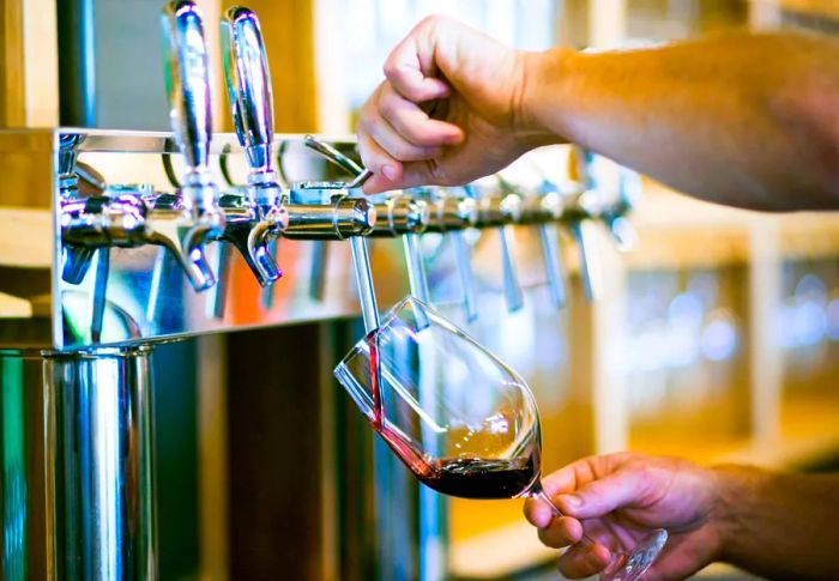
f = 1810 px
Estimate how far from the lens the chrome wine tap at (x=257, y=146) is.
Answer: 114.4cm
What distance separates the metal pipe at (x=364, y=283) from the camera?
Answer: 118.1cm
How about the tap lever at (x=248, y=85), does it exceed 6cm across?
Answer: no
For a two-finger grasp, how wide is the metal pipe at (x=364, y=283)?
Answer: 1.0cm
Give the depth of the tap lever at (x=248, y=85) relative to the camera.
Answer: 111.8cm
